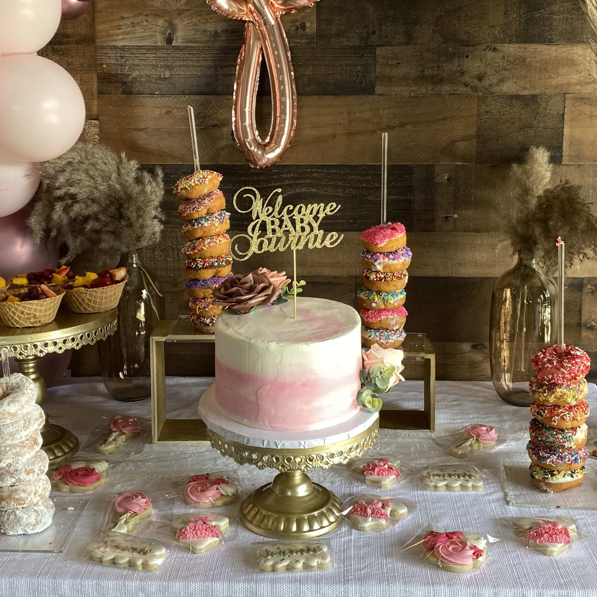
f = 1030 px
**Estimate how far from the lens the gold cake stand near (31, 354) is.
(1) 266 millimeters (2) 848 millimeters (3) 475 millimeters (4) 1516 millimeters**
(4) 1516 millimeters

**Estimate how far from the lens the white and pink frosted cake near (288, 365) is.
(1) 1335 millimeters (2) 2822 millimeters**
(1) 1335 millimeters

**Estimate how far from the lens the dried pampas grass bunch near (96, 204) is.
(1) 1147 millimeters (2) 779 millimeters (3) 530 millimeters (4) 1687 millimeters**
(4) 1687 millimeters

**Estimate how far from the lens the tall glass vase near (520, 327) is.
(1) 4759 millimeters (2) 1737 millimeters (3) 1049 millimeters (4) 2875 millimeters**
(2) 1737 millimeters

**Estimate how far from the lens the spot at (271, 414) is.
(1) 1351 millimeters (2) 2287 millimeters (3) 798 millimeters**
(1) 1351 millimeters

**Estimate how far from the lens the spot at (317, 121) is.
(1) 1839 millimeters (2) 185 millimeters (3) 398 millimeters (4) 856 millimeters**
(1) 1839 millimeters

